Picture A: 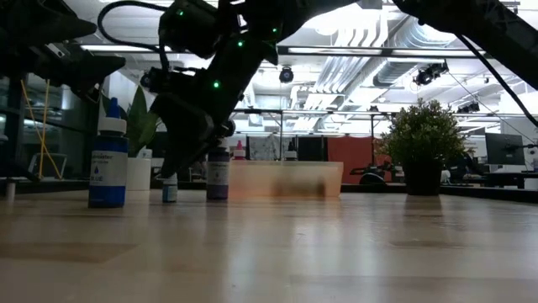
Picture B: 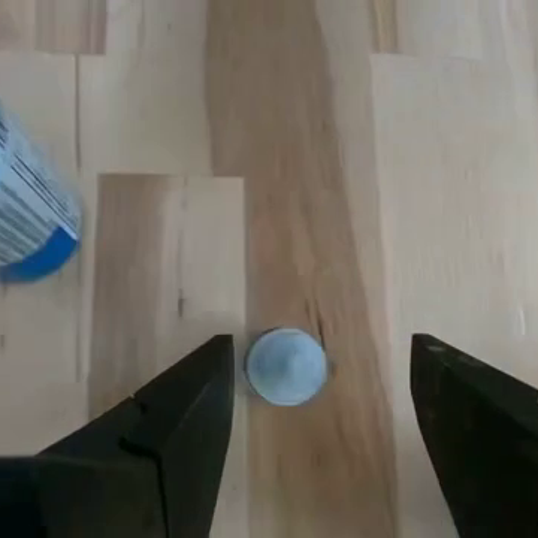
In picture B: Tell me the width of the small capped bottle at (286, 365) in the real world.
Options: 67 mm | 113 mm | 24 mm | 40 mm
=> 24 mm
